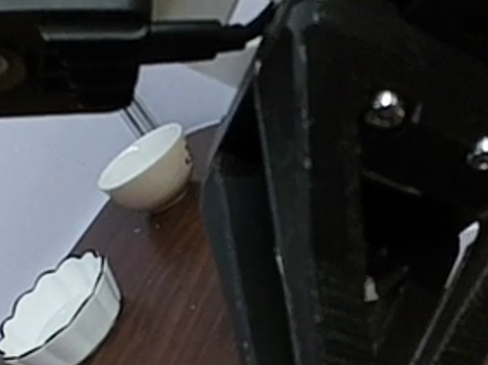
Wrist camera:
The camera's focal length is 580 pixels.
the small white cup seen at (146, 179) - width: 10.0 cm
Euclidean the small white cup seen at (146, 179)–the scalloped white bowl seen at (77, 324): 19.2 cm
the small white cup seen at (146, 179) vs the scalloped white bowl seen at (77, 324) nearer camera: the scalloped white bowl
